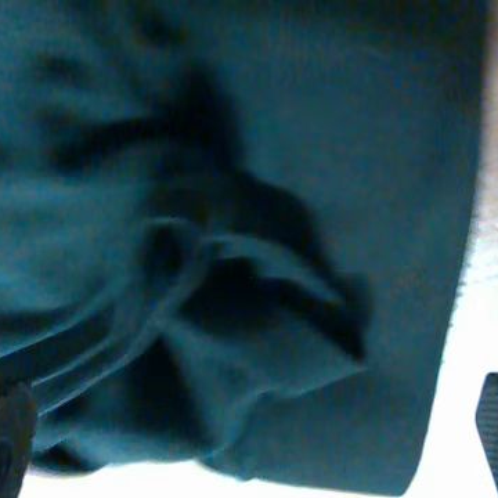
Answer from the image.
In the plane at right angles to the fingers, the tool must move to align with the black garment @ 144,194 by 35 mm to the left and 27 mm up.
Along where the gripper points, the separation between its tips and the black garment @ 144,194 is 64 mm.
